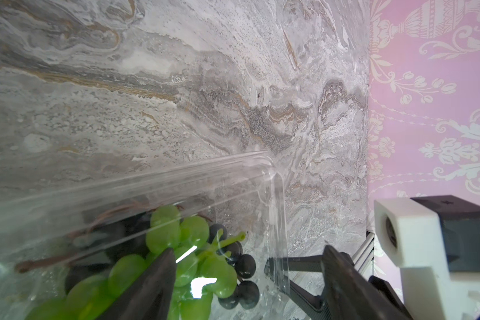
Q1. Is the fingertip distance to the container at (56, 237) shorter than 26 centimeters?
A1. yep

